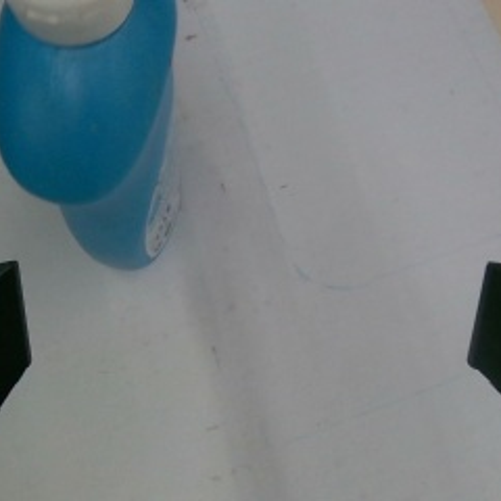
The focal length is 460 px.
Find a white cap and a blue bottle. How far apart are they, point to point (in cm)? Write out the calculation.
White cap: pixel (67, 21), depth ≈ 10.9 cm
Blue bottle: pixel (82, 74), depth ≈ 11.9 cm
Gap in the image plane ≈ 0.9 cm
Depth gap = 11.9 - 10.9 = 1.0 cm
Distance = sqrt(gap in the image plane^2 + depth gap^2) = sqrt(0.9^2 + 1.0^2) = 1.3 cm
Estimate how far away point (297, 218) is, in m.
0.292
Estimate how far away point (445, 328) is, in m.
0.280
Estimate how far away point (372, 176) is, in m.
0.299
